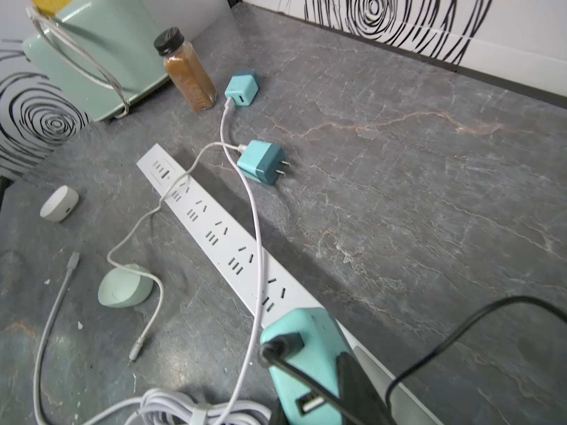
Need depth of point (116, 121) from the camera.
=> 18.6 inches
How far back from the lens is point (307, 125)?
=> 11.9 inches
I need to know which is nearer the camera, point (234, 273) or point (37, 223).
=> point (234, 273)
I want to know how far point (436, 186) is from point (160, 404).
=> 12.7 inches
Tell me the distance from the camera to point (160, 404).
=> 7.9 inches
